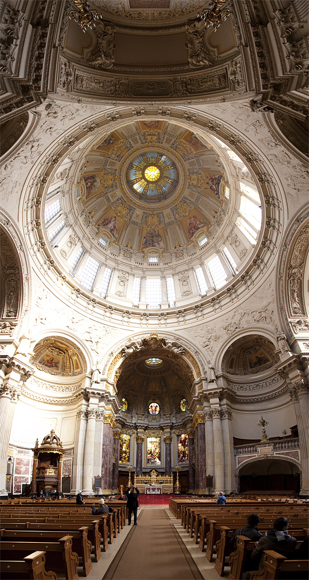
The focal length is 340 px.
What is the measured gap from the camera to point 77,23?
1081cm

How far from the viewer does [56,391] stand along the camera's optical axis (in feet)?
89.9

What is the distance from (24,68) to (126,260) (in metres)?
25.1

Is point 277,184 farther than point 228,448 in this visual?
No

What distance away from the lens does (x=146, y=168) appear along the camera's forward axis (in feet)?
113

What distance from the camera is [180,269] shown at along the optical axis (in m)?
34.3

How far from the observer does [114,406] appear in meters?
29.1

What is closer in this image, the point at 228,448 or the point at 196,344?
the point at 228,448

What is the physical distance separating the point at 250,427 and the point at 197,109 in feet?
71.4

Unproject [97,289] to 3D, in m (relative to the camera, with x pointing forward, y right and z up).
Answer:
(31.09, -5.20, 0.03)

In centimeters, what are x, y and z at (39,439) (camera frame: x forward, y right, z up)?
(2505, -842, -1090)

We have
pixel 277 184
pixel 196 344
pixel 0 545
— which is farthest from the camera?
pixel 196 344

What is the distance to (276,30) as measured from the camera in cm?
935

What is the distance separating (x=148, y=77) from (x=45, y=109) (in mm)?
3996

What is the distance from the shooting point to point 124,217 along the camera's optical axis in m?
35.2

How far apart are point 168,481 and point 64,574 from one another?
30.3 m

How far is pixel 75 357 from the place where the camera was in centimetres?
2827

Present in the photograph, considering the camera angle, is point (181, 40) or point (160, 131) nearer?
point (181, 40)

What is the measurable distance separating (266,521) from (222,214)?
87.4ft

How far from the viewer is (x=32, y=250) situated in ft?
76.6

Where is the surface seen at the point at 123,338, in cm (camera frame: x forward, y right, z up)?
(3008, -269, -424)

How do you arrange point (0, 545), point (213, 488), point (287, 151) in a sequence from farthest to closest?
point (213, 488) > point (287, 151) > point (0, 545)

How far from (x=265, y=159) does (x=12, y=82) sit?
13.7 meters
